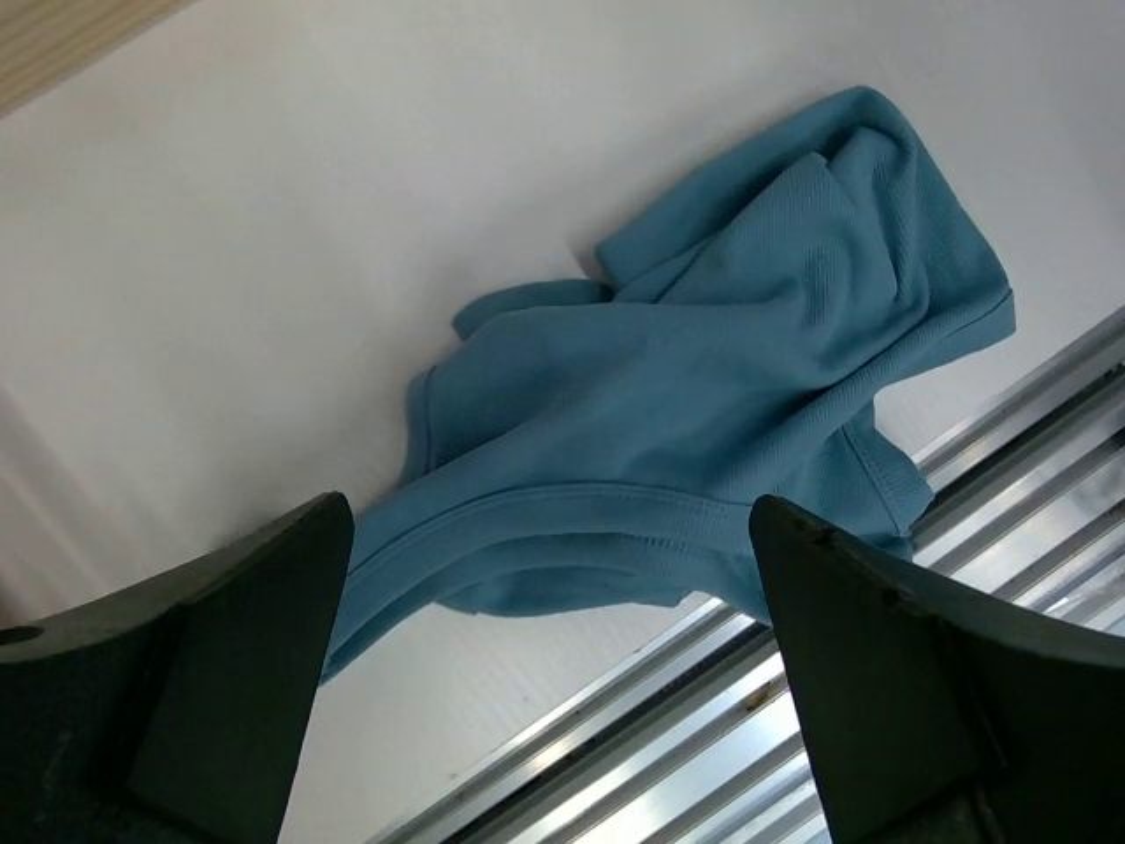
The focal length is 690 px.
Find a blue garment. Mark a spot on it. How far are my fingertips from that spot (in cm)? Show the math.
Where the fingertips would meet: pixel (556, 517), depth ≈ 14.9 cm
Blue garment: pixel (600, 438), depth ≈ 26.0 cm
Forward = object depth - fingertip depth = 26.0 - 14.9 = 11.1 cm
Right of the fingertips ≈ 1.5 cm
Down from the fingertips ≈ -1.5 cm
Total distance = √(forward² + right² + down²) = √(11.1² + 1.5² + (-1.5)²) = 11.3 cm
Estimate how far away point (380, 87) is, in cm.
28.8
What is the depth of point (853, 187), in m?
0.27
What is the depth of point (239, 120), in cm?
28.5
